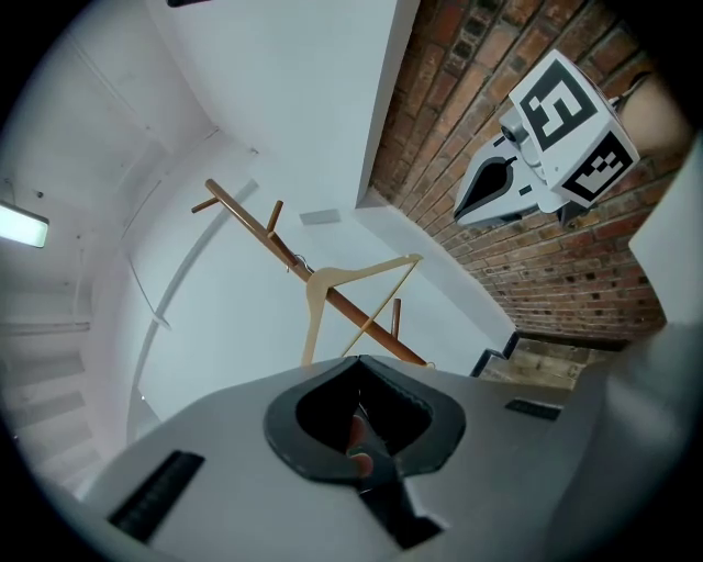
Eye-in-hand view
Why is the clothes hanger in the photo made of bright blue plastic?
The hanger is not blue plastic; it is light tan and appears to be wooden.

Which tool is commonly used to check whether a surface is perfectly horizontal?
A spirit level

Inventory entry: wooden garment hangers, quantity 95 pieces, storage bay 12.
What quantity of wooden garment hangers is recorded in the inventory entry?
95 pieces

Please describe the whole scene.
The scene is an indoor room with white walls, a section of exposed brick, and a lit lamp on the left. A light wooden hanger is suspended from a brown wooden rack with pegs. A gripper with dark-edged jaws occupies the foreground, and another white gripper carrying square black-and-white markers appears at the upper right.

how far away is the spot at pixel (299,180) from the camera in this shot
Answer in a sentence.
The camera is 85.8 cm from the spot at pixel (299,180).

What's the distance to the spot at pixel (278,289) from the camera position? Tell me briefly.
Maybe 90.6 cm.

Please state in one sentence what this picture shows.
A wide-angle view from a gripper shows a wooden hanger on a wooden rack, with a second gripper bearing black-and-white markers in front of a brick wall.

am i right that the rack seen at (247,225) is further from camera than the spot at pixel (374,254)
no

